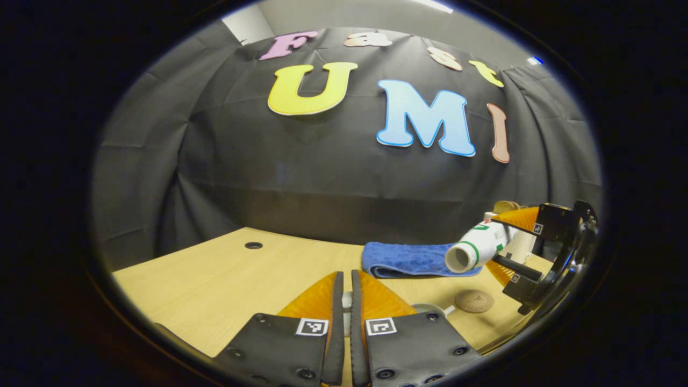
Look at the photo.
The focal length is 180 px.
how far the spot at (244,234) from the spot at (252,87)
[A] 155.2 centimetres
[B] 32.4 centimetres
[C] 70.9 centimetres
[C]
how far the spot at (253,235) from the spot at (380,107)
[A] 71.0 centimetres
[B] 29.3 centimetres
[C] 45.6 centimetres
[A]
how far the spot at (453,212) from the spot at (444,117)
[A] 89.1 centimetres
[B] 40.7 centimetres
[B]
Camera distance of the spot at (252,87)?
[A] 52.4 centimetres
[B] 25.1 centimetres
[A]
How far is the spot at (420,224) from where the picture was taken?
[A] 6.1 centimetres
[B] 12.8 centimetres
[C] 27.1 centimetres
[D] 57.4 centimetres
[D]
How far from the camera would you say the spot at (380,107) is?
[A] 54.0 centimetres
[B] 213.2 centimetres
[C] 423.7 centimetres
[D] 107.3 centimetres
[A]
